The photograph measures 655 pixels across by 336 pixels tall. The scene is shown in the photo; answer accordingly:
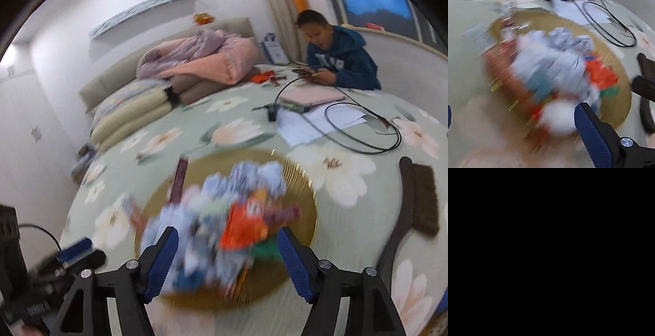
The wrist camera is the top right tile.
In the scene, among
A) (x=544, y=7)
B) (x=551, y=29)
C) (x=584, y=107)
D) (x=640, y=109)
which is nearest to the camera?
(x=584, y=107)

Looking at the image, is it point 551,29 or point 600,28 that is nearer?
point 551,29

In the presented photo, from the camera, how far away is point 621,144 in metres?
0.08

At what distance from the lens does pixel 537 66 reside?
231 mm

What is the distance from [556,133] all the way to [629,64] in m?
0.43

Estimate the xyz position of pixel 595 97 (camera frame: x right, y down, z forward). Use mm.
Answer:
(57, 17, 228)

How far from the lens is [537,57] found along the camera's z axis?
23.5 centimetres

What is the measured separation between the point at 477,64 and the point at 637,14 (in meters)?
1.75

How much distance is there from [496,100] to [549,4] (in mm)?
430

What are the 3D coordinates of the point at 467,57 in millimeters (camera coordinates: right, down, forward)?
(-147, -44, 292)

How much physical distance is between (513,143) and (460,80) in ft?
0.42

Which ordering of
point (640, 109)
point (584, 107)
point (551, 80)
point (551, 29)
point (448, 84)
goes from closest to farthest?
point (584, 107) < point (551, 80) < point (448, 84) < point (551, 29) < point (640, 109)

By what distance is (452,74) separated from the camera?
260 mm

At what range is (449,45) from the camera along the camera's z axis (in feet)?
0.96

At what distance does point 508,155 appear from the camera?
226 millimetres

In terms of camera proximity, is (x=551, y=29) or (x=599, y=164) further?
(x=551, y=29)

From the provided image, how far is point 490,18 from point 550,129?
12.62 inches

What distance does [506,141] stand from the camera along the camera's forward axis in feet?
0.78

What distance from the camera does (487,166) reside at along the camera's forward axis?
0.20m

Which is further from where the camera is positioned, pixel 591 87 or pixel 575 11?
pixel 575 11

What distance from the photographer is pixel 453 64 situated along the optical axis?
0.27 metres

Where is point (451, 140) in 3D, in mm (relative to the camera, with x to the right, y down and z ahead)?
(-122, 78, 201)

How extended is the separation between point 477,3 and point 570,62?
33.4 cm
